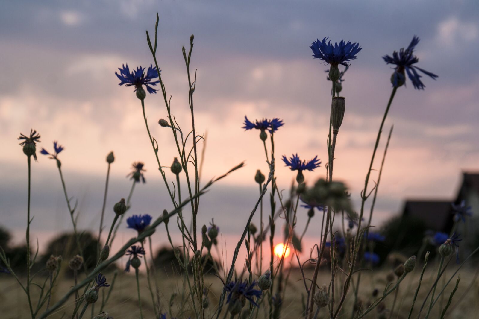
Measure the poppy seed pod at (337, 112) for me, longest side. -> around 0.021 m
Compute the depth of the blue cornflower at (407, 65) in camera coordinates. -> Maybe 0.375 m.
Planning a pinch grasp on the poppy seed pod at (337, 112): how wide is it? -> Best guess: 0.008 m.
